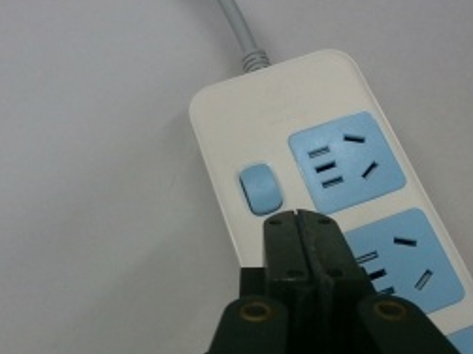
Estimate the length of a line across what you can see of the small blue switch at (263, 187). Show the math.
Actual size ≈ 1.1 cm
Edge pixels: (245, 194), (275, 184)
Size in pixels = √((275 - 245)² + (194 - 184)²) = 32 px
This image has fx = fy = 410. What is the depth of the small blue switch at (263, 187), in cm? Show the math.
Depth = focal length × actual size / size in pixels = 410 × 1.1 / 32 = 14.1 cm
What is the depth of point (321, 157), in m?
0.152
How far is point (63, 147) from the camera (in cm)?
19.0
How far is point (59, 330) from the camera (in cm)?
16.2
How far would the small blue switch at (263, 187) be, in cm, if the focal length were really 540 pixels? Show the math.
Depth = focal length × actual size / size in pixels = 540 × 1.1 / 32 = 18.6 cm
